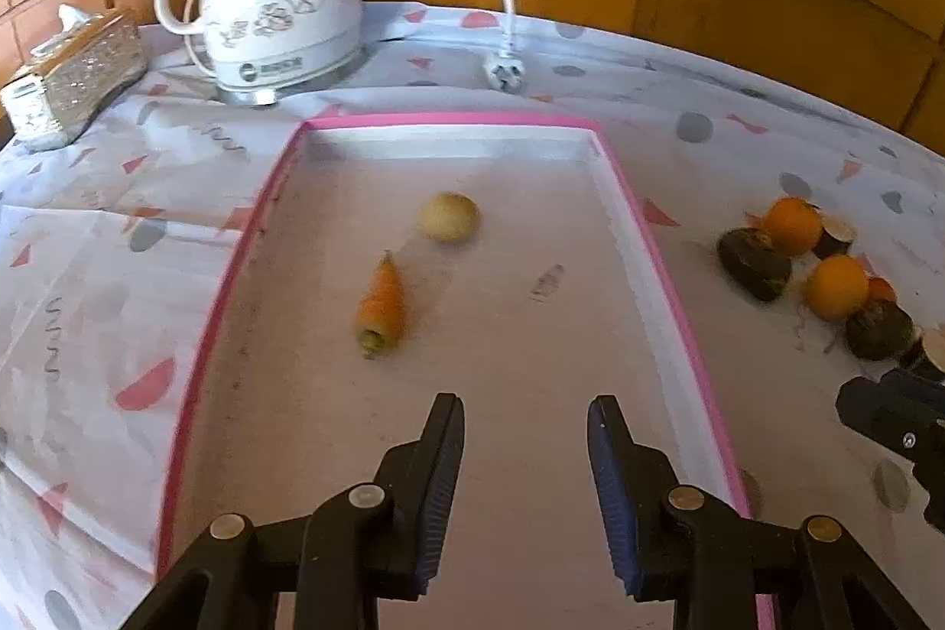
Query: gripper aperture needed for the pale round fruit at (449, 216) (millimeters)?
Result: 31 mm
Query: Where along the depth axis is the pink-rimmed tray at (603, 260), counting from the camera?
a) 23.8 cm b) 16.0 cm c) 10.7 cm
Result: a
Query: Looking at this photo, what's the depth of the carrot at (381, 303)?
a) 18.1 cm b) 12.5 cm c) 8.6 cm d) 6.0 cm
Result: a
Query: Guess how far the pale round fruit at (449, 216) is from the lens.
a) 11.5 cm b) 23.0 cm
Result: b
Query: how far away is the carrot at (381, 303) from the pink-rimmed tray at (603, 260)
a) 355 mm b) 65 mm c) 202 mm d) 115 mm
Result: d
